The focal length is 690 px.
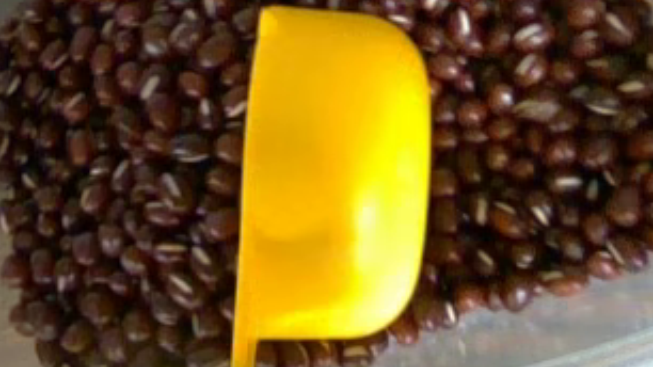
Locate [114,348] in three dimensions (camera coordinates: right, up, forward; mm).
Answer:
(-43, -33, 136)

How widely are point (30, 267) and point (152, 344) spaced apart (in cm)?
3.1

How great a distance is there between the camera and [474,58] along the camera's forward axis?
0.430 feet

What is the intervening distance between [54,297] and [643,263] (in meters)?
0.113

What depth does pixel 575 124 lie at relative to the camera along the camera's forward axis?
0.128 meters

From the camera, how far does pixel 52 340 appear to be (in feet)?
0.454

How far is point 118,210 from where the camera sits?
0.136 metres

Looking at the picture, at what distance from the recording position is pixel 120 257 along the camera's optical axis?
0.442ft

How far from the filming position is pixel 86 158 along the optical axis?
13.6 centimetres

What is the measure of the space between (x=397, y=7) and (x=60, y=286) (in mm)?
87

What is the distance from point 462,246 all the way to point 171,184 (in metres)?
0.057

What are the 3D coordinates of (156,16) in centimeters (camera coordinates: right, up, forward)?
(-3.5, 3.4, 13.7)

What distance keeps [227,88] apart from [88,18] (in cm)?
3.4

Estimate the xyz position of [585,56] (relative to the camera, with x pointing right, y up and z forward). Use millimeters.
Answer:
(45, 22, 128)

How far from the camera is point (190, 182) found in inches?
5.22

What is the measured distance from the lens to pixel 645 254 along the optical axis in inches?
4.96

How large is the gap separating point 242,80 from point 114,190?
0.034 meters

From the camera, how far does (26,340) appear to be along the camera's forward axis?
13.8 centimetres
